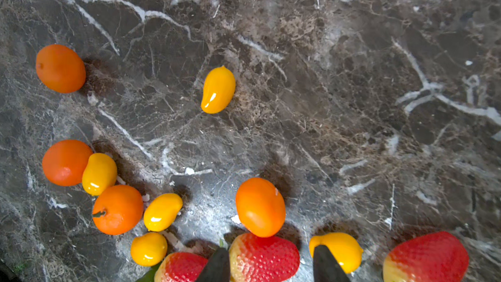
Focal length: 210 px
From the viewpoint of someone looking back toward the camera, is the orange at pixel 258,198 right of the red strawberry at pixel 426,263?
yes

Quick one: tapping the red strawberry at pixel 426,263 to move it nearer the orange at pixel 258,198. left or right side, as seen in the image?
right

